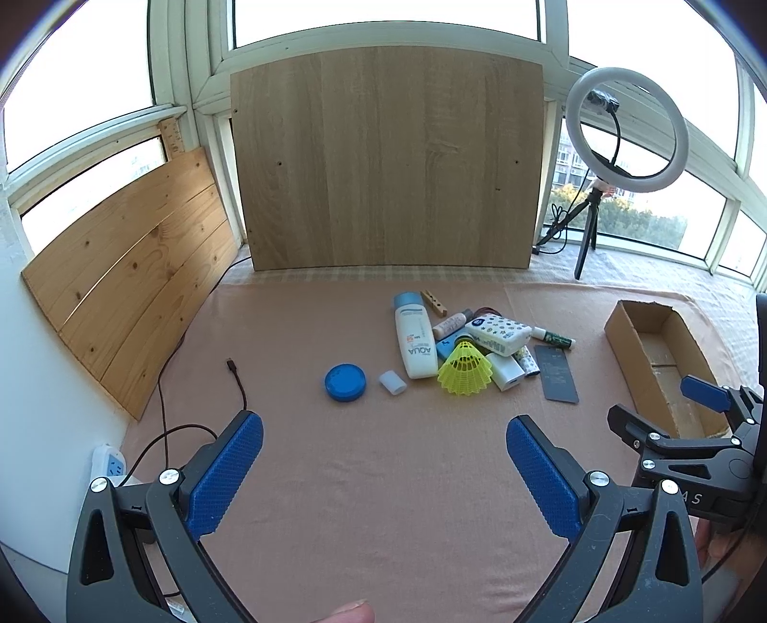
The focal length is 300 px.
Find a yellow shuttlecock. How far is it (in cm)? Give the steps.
Pixel: (467, 373)
Edges: (452, 393), (479, 352)
Size in the image = sqrt((479 - 452)^2 + (393 - 352)^2) = 49 px
Actual size: about 5.8 cm
Distance from the camera = focal length * actual size / size in the image = 300 * 5.8 / 49 = 35.5 cm
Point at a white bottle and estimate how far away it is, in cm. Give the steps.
Pixel: (413, 327)
Edges: (398, 338), (431, 331)
Size in the image = sqrt((431 - 398)^2 + (338 - 331)^2) = 34 px
Actual size: about 4.5 cm
Distance from the camera = focal length * actual size / size in the image = 300 * 4.5 / 34 = 39.7 cm
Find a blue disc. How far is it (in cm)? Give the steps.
Pixel: (344, 384)
Edges: (324, 382), (366, 382)
Size in the image = 366 - 324 = 42 px
Actual size: about 5.0 cm
Distance from the camera = focal length * actual size / size in the image = 300 * 5.0 / 42 = 35.7 cm
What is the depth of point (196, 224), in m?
0.457
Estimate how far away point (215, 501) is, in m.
0.066
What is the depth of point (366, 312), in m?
0.452
